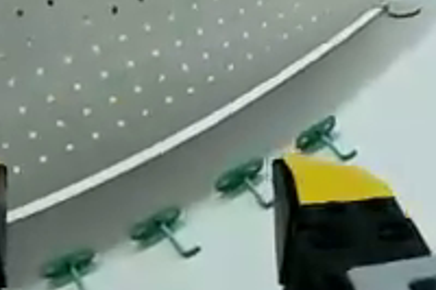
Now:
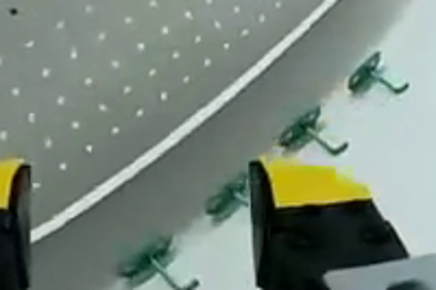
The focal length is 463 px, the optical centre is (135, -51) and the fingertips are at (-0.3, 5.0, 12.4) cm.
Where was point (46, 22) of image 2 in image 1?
[20, 37]
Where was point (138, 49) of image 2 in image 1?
[101, 76]
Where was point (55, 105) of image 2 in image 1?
[16, 114]
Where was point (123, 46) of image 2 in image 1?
[87, 71]
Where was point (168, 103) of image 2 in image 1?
[125, 131]
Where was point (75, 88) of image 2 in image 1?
[37, 101]
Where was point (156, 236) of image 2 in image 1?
[84, 248]
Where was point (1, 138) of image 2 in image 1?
out of view
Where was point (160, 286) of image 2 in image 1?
out of view
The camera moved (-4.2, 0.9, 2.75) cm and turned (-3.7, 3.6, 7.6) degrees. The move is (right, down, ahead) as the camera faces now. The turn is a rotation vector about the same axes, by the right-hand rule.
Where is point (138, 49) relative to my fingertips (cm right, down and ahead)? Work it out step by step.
In image 1: (101, 76)
Lens distortion: small
With the camera's turn undone = (101, 76) rotated by (3.7, -3.6, -7.6) degrees = (87, 50)
Shift in x = 87 - 138 = -51 px
Pixels from centre = 87 - 135 = -48 px
Depth = (focal length × move right - pixels from centre × move ahead) / shift = (463 × (-4.2) - (-48) × 2.75) / (-51) = (-1944.6 - (-132)) / (-51) = -1812.6 / (-51) = 35.5 cm
Right of the camera = (x - centre x) × depth / focal length = (138 - 135) × 35.5 / 463 = 0.2 cm
Down from the camera = (y - centre y) × depth / focal length = (49 - (-51)) × 35.5 / 463 = 7.7 cm
From the fingertips = (right, down, depth) - fingertips = (0.2, 7.7, 35.5) - (-0.3, 5.0, 12.4) = (0.5, 2.7, 23.1) cm
Would the fingertips close on that exact spot? no
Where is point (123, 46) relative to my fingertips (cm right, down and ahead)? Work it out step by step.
In image 1: (87, 71)
Lens distortion: small
With the camera's turn undone = (87, 71) rotated by (3.7, -3.6, -7.6) degrees = (73, 47)
Shift in x = 73 - 123 = -50 px
Pixels from centre = 73 - 135 = -62 px
Depth = (focal length × move right - pixels from centre × move ahead) / shift = (463 × (-4.2) - (-62) × 2.75) / (-50) = (-1944.6 - (-170.5)) / (-50) = -1774.1 / (-50) = 35.5 cm
Right of the camera = (x - centre x) × depth / focal length = (123 - 135) × 35.5 / 463 = -0.9 cm
Down from the camera = (y - centre y) × depth / focal length = (46 - (-51)) × 35.5 / 463 = 7.4 cm
From the fingertips = (right, down, depth) - fingertips = (-0.9, 7.4, 35.5) - (-0.3, 5.0, 12.4) = (-0.6, 2.4, 23.1) cm
Would the fingertips close on that exact spot? no
